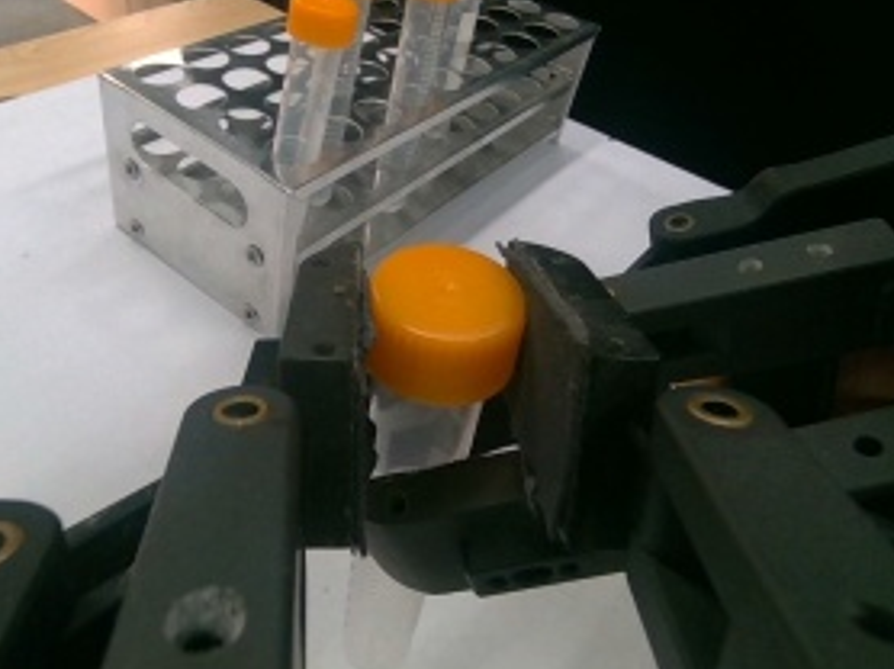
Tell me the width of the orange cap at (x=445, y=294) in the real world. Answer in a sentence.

The breadth of the orange cap at (x=445, y=294) is about 2.0 centimetres.

